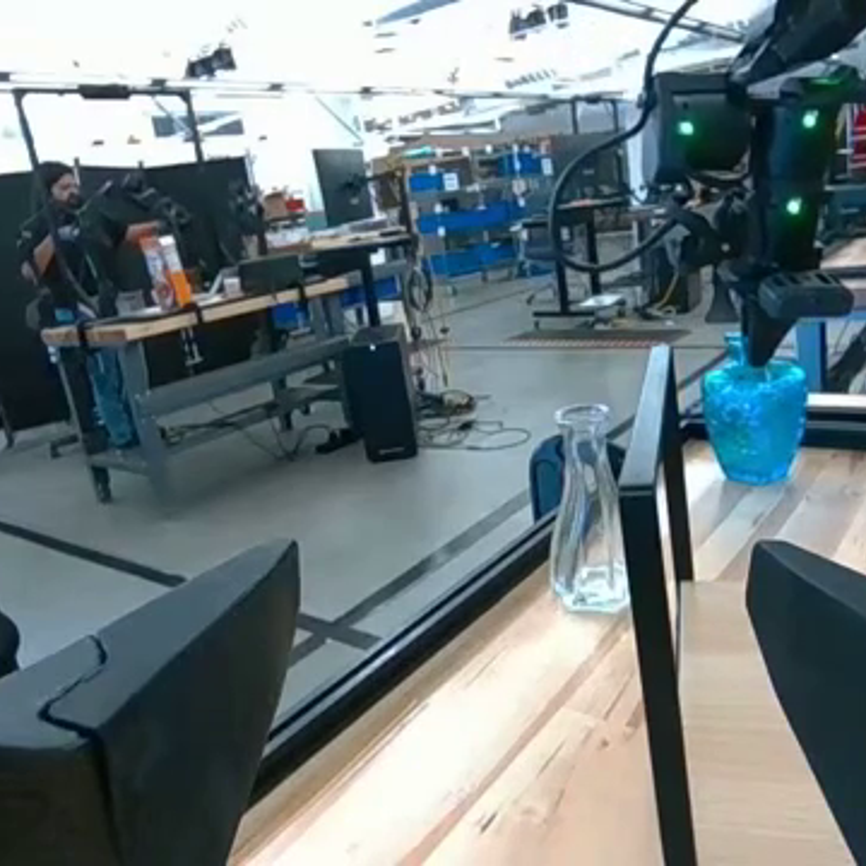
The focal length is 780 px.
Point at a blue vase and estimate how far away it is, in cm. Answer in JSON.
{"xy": [756, 395], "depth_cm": 63.7}
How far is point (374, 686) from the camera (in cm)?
45.1
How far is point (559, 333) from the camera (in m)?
5.228
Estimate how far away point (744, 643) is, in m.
0.370
